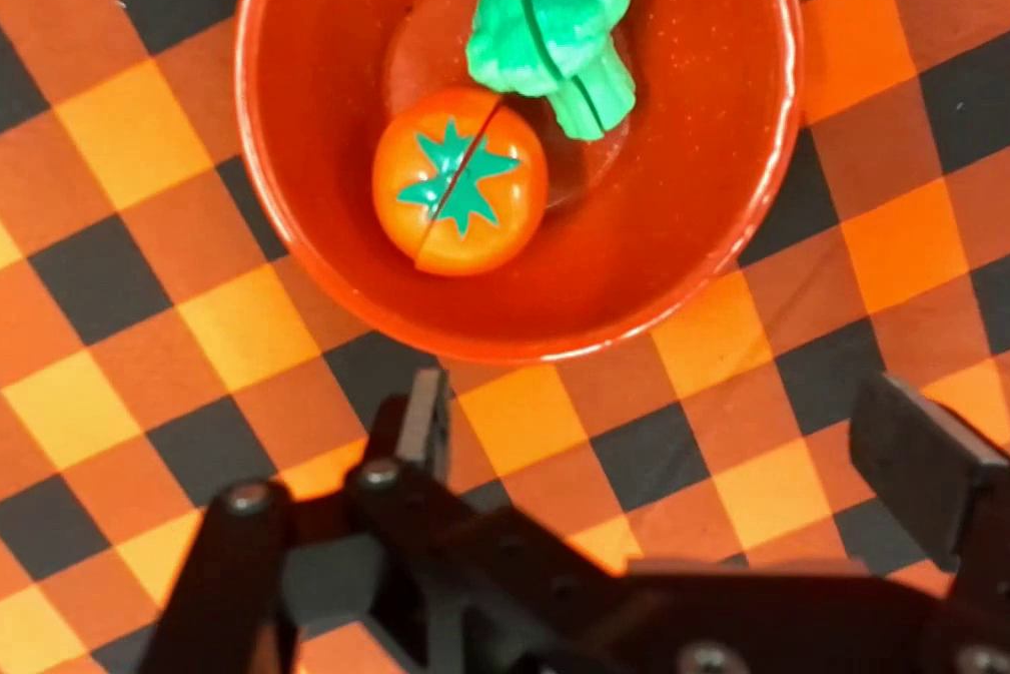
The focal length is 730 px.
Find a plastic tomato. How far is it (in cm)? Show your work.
Location: (461, 171)
Edge pixels: (410, 108), (510, 257)
Size in the image = sqrt((510 - 410)^2 + (257 - 108)^2) = 179 px
True size ≈ 5.8 cm
Distance from the camera = focal length * true size / size in the image = 730 * 5.8 / 179 = 23.7 cm
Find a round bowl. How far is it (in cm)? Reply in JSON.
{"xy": [354, 19], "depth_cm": 24.9}
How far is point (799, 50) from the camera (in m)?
0.205
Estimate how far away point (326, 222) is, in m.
0.243
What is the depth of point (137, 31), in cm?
26.2
